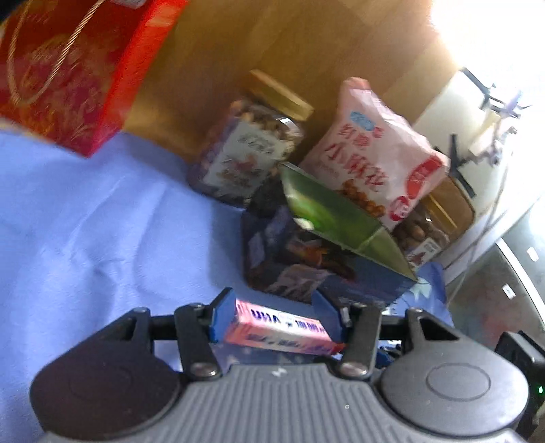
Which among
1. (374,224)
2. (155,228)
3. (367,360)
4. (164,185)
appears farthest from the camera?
(374,224)

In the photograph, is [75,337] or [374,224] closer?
[75,337]

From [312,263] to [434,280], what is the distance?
51.0 cm

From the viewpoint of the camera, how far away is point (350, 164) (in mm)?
330

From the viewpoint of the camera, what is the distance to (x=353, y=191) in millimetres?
347

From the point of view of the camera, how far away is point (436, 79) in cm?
30.2

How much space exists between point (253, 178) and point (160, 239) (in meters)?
0.139

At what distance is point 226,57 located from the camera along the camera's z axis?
0.270 metres

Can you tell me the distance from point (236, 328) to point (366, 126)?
0.968 ft

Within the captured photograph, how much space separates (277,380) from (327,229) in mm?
313

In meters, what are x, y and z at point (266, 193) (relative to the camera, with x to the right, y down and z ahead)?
(-0.013, -0.045, 0.274)

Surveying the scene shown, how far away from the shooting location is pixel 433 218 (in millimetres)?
393

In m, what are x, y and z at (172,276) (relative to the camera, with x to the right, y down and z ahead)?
(-0.084, 0.033, 0.185)

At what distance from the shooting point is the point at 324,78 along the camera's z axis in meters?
0.304

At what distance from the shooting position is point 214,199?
11.88 inches

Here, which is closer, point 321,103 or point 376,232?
point 321,103

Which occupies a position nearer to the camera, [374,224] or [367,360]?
[367,360]

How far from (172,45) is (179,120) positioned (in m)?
0.113

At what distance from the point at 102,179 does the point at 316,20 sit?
32.0 cm

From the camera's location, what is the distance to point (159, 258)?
189 millimetres

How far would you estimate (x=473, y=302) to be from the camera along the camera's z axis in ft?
1.688

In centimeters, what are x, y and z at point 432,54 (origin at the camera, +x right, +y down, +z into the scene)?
(24.3, -28.5, 26.8)

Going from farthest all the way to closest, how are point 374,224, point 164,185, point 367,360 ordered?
point 374,224 → point 164,185 → point 367,360
